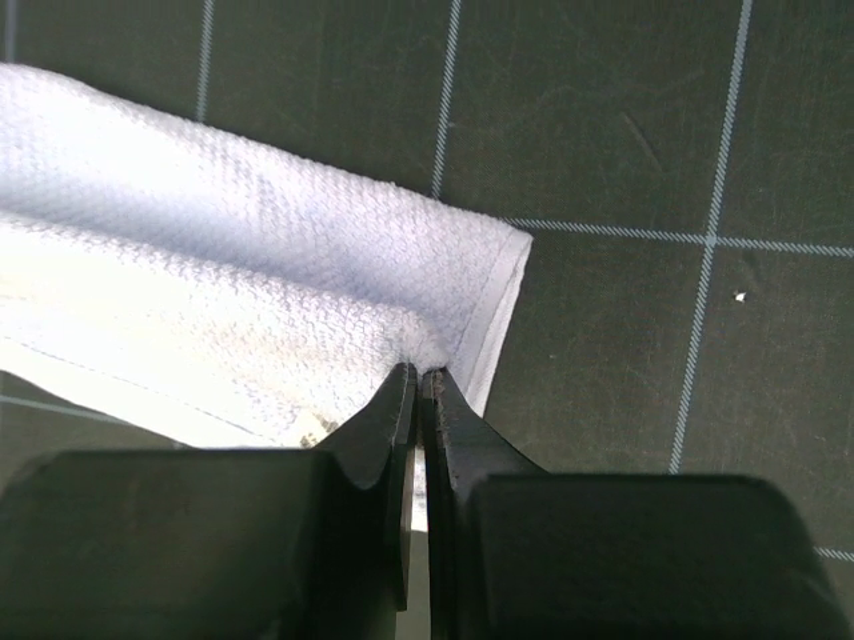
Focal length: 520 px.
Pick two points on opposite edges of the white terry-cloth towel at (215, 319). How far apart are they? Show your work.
Physical span ≈ 13.3 cm
Edges: (176, 439), (271, 149)
Apparent span = sqrt((271 - 176)^2 + (439 - 149)^2) = 305 px
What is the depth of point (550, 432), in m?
0.206
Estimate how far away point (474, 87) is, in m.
0.204
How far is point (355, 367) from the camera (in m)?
0.150
